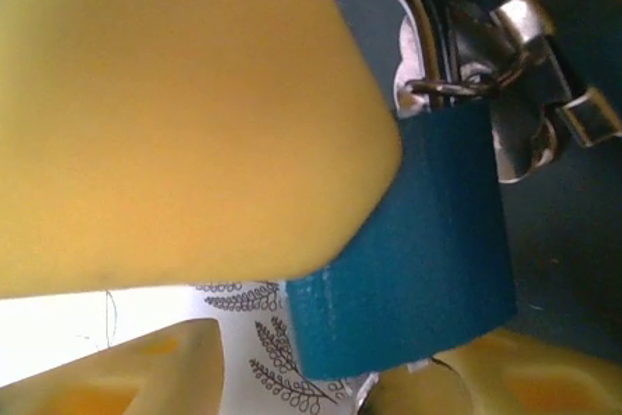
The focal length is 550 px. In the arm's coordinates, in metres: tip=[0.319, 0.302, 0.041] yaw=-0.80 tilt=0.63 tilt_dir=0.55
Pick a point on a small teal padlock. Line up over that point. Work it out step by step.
Small teal padlock: at (420, 282)
Spot straight below the gripper: (303, 316)
Gap right in the image: about 0.004 m
Gap up in the image: about 0.014 m
Image right, in the arm's axes = (cos(yaw), sin(yaw)) = (cos(-0.80), sin(-0.80)) = (0.697, -0.717)
Image up, in the arm's axes = (-sin(yaw), cos(yaw)) = (0.717, 0.697)
Move = gap right * image right + gap up * image up = 0.004 * (0.697, -0.717) + 0.014 * (0.717, 0.697) = (0.013, 0.007) m
Goal = tip + move = (0.319, 0.302) + (0.013, 0.007) = (0.332, 0.309) m
Length of the move = sqrt(0.013^2 + 0.007^2) = 0.015 m
Lined up to begin with (within 0.02 m)? 0.015 < 0.02, so yes
